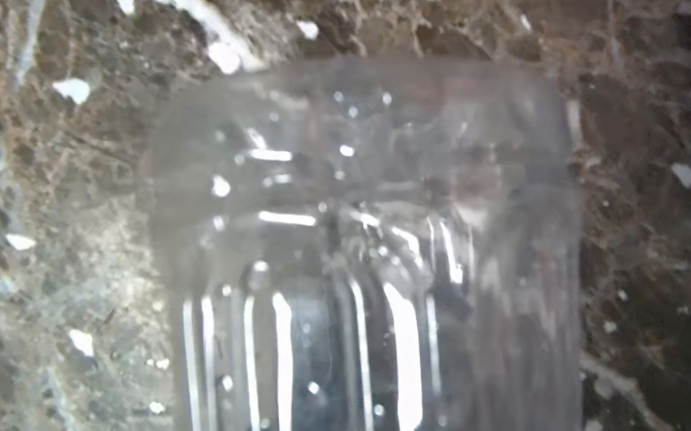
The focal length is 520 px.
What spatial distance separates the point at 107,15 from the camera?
4.94 inches

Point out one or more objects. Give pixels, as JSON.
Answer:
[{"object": "clear bottle", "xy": [365, 306]}]

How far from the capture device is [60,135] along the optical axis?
0.416 feet

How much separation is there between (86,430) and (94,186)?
0.05m

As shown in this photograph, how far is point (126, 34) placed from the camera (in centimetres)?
12.5

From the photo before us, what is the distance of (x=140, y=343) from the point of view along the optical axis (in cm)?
12.6

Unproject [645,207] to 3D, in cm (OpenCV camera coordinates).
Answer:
(7.1, -0.2, 11.5)

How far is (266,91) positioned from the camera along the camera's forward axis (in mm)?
124

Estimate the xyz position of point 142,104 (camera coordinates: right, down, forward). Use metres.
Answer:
(-0.047, -0.025, 0.125)

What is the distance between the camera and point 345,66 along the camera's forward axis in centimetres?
12.1

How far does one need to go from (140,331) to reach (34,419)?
0.03m

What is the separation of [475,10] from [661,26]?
0.04 metres

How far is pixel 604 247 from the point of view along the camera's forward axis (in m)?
0.12

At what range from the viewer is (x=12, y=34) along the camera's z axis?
0.13m
